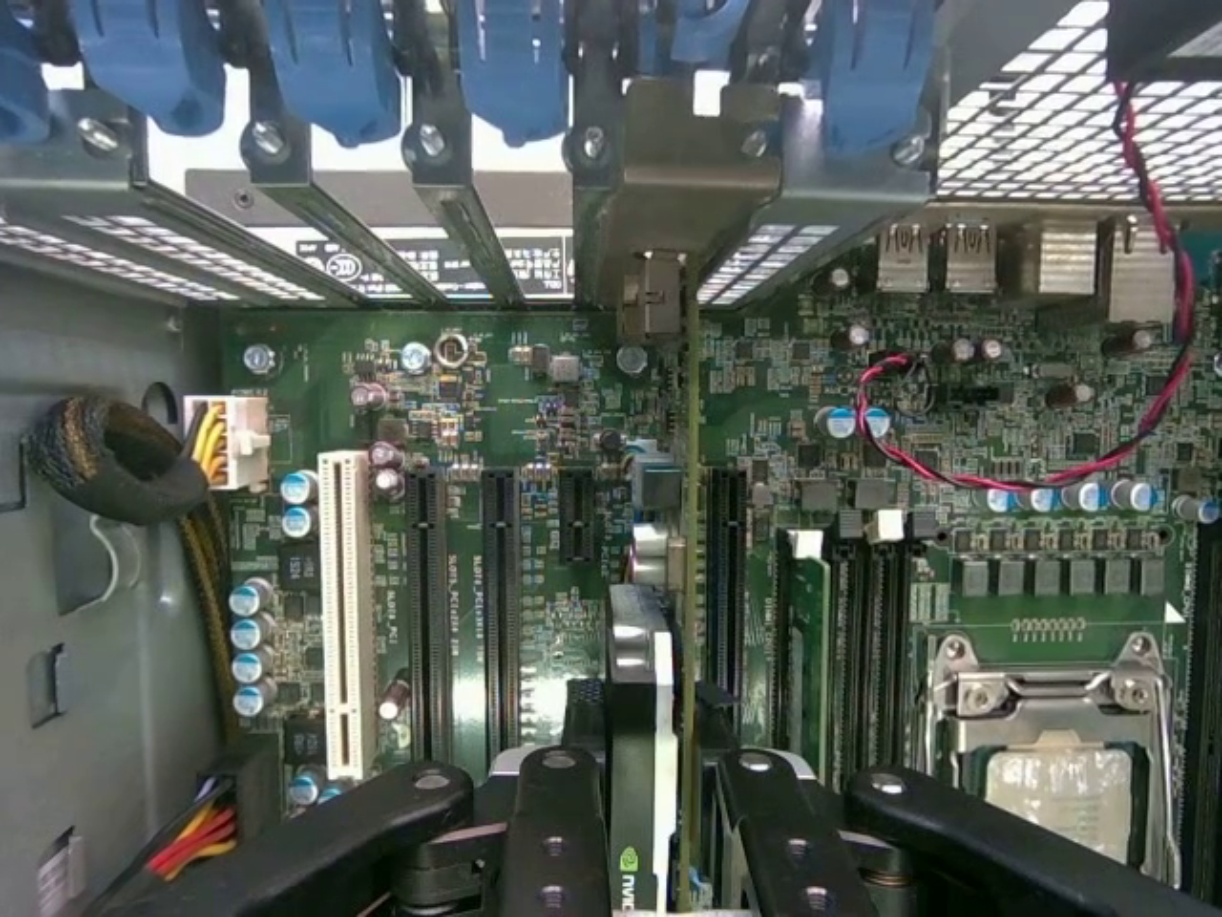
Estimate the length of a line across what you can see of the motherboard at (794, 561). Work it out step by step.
Real size: about 27.5 cm
Opposite edges: (230, 514), (1195, 596)
Size in the image = sqrt((1195 - 230)^2 + (596 - 514)^2) = 968 px
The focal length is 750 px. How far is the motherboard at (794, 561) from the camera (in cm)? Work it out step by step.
Depth = focal length * real size / size in the image = 750 * 27.5 / 968 = 21.3 cm
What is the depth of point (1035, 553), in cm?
21.3
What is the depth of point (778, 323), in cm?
20.6
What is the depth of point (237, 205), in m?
0.109
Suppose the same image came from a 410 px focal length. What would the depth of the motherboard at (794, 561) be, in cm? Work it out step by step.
Depth = focal length * real size / size in the image = 410 * 27.5 / 968 = 11.6 cm
